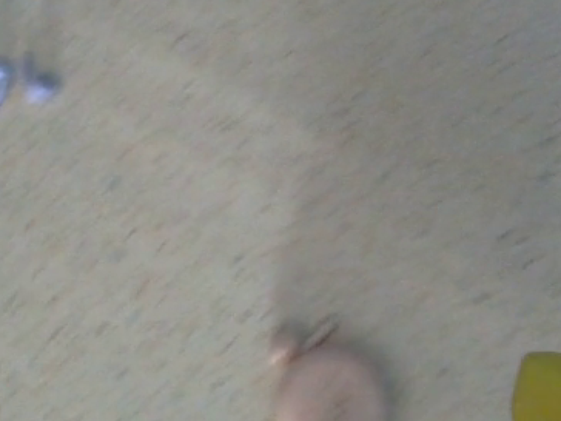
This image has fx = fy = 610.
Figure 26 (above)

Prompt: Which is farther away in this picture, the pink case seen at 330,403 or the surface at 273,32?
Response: The surface at 273,32

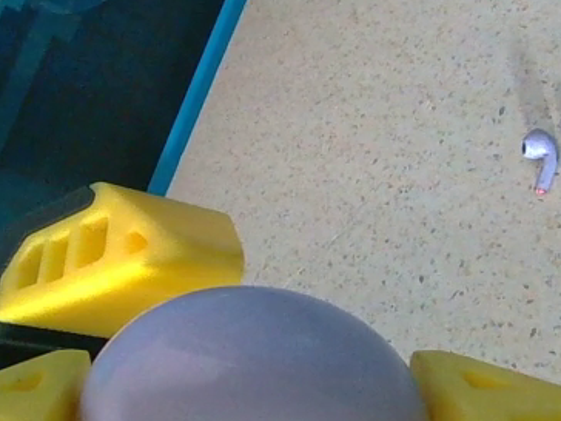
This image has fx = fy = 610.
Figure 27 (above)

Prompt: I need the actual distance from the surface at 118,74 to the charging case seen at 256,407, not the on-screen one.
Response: 68 centimeters

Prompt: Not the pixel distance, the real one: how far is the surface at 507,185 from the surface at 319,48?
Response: 25 centimeters

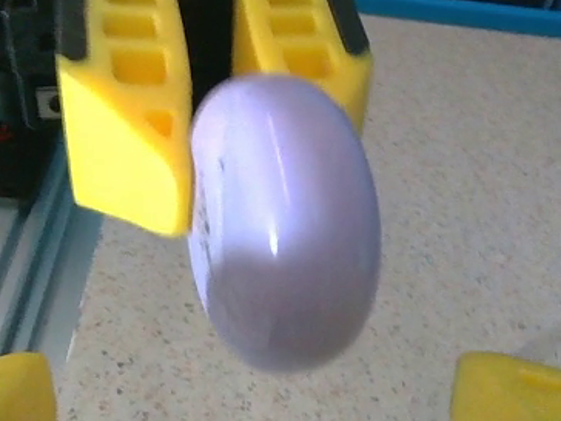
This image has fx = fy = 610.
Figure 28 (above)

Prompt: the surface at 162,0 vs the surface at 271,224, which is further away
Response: The surface at 162,0

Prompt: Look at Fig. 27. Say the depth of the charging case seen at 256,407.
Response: 7 centimeters

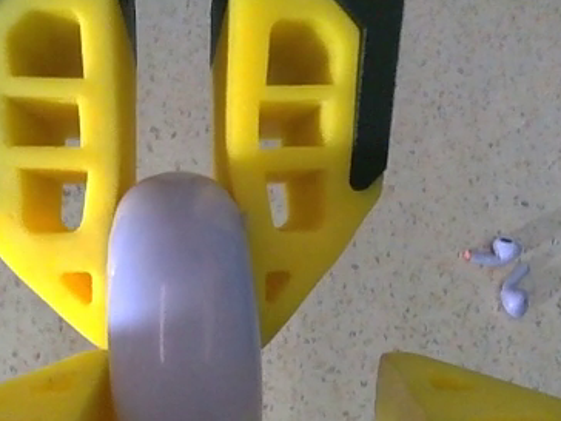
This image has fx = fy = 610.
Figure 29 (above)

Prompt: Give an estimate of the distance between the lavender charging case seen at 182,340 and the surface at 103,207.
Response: 3 centimeters

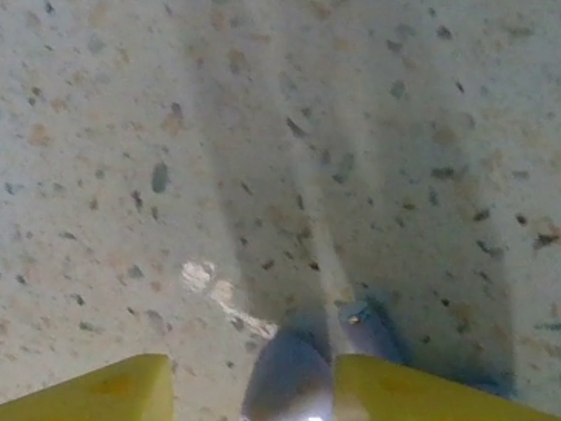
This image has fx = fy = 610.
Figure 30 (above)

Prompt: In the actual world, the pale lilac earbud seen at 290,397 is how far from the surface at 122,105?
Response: 6 centimeters

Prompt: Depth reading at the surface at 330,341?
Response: 10 centimeters

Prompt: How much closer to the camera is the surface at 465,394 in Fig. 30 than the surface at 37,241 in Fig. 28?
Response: 33 centimeters

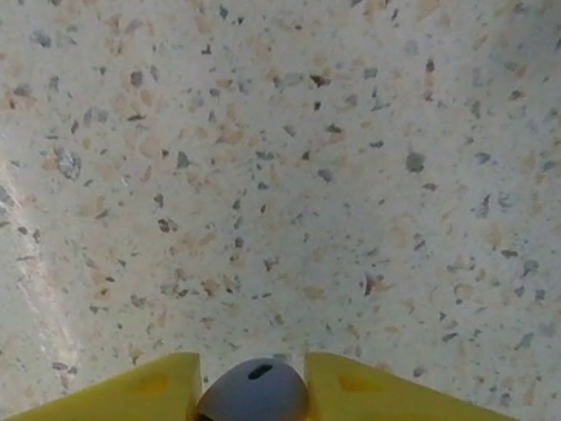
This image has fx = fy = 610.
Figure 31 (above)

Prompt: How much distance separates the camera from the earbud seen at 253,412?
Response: 8 centimeters

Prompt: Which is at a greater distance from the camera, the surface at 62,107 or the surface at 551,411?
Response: The surface at 551,411

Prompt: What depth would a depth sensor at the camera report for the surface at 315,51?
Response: 10 centimeters

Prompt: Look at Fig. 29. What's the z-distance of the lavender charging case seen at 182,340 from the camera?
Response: 8 centimeters

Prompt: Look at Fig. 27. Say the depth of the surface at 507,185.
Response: 33 centimeters

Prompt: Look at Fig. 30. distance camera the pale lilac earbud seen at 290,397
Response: 10 centimeters

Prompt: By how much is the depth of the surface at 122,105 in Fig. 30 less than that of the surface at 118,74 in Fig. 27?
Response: 60 centimeters

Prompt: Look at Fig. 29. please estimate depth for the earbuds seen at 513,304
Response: 34 centimeters

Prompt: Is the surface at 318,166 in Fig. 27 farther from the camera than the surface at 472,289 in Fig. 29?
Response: Yes

